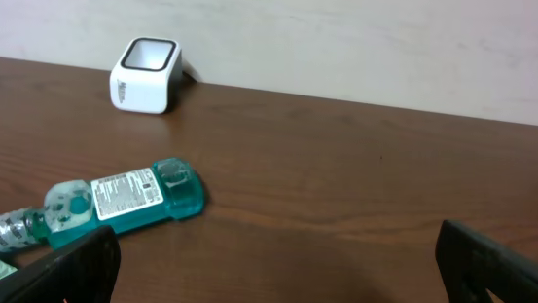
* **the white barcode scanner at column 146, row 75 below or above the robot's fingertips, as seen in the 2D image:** Above
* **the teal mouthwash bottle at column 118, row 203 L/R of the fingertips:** Left
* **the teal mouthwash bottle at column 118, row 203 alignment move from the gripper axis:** Left by 13.8 cm, then down by 9.8 cm
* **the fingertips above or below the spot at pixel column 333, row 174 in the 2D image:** Below
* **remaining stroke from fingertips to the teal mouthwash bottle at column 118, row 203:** 15.8 cm
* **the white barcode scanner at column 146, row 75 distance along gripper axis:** 38.6 cm
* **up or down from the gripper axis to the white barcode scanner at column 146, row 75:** Down
